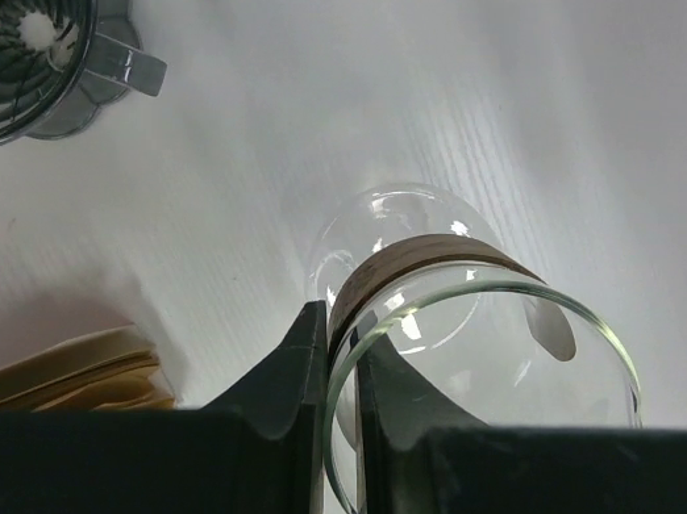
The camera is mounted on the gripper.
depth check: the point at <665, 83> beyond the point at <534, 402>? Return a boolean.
True
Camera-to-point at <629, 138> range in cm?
I'd estimate 28.0 cm.
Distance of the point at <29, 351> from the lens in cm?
Maybe 26.5 cm.
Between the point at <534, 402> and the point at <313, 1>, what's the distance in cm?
It comes to 20.3 cm.
